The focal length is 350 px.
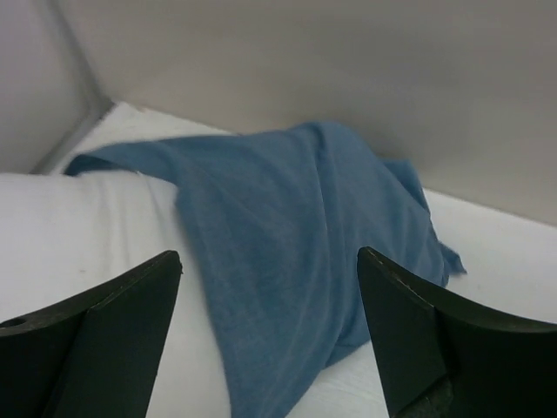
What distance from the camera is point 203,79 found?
0.689 metres

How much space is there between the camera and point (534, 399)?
2.00 inches

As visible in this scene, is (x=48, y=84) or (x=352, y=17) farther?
(x=48, y=84)

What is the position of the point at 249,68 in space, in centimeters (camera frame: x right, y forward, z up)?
(-5.4, 62.2, 25.8)

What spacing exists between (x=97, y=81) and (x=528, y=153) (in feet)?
2.938

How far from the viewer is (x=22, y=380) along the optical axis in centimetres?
6.0

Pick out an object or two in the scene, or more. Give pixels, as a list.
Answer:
- pillow (78, 225)
- pillowcase (295, 201)

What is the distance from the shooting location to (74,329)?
0.244 ft

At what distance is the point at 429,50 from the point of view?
472 mm

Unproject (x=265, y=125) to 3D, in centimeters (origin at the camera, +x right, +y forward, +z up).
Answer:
(-2.8, 71.7, 17.7)

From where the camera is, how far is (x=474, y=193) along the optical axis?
632 mm

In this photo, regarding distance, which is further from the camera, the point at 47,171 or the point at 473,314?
the point at 47,171

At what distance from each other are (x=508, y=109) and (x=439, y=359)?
53.9 cm

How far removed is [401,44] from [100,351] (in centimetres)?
52.5

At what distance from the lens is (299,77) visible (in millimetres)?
592

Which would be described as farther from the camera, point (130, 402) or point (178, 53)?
point (178, 53)

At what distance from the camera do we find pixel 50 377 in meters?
0.067

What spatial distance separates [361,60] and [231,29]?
0.735 ft
